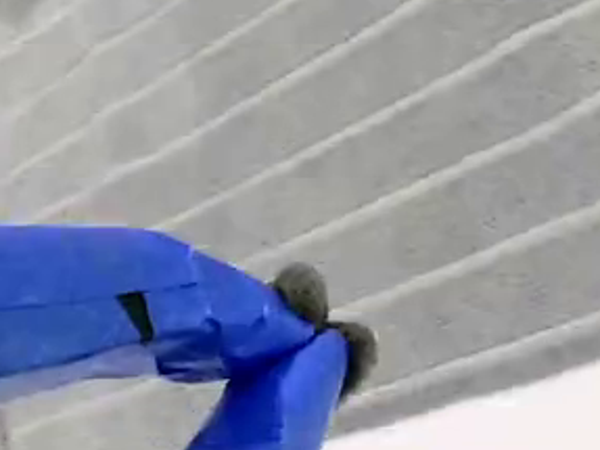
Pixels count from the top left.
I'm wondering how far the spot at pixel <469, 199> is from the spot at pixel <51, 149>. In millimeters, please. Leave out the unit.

168

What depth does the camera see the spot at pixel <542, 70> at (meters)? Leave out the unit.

0.201

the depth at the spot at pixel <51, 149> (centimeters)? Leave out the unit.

32.6

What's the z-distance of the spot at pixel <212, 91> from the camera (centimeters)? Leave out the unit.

27.3

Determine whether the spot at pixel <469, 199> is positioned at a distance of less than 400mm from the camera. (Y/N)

Y

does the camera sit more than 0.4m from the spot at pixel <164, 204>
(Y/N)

N

